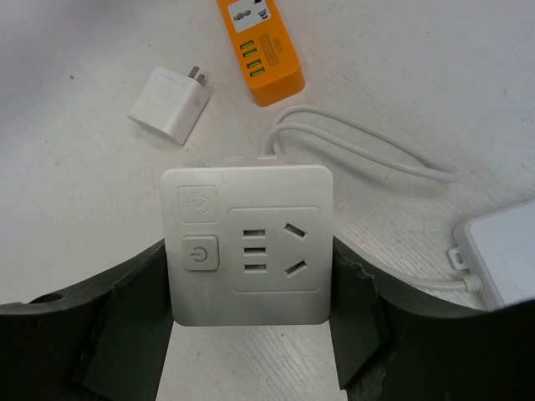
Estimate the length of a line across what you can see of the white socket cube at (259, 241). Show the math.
Real span ≈ 5.7 cm
Edge pixels: (166, 243), (332, 240)
Span in pixels = sqrt((332 - 166)^2 + (243 - 240)^2) = 166 px
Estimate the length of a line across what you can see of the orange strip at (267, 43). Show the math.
Real span ≈ 4.8 cm
Edge pixels: (237, 55), (289, 36)
Span in pixels = sqrt((289 - 237)^2 + (55 - 36)^2) = 55 px
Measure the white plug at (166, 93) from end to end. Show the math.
Real span ≈ 5.6 cm
Edge pixels: (146, 82), (200, 113)
Span in pixels = sqrt((200 - 146)^2 + (113 - 82)^2) = 62 px
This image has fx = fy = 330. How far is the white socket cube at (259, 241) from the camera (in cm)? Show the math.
Depth = focal length * real span / span in pixels = 330 * 5.7 / 166 = 11.3 cm
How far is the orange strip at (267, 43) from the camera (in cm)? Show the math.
Depth = focal length * real span / span in pixels = 330 * 4.8 / 55 = 28.8 cm
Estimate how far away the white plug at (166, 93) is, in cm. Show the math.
Depth = focal length * real span / span in pixels = 330 * 5.6 / 62 = 29.8 cm
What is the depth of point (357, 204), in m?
0.26
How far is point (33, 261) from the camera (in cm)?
33.1
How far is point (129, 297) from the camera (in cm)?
8.9
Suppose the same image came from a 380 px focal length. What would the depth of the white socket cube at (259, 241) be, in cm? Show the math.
Depth = focal length * real span / span in pixels = 380 * 5.7 / 166 = 13.0 cm
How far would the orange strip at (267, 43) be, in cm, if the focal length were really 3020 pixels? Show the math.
Depth = focal length * real span / span in pixels = 3020 * 4.8 / 55 = 263.6 cm
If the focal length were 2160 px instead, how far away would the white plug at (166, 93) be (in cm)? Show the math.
Depth = focal length * real span / span in pixels = 2160 * 5.6 / 62 = 195.1 cm
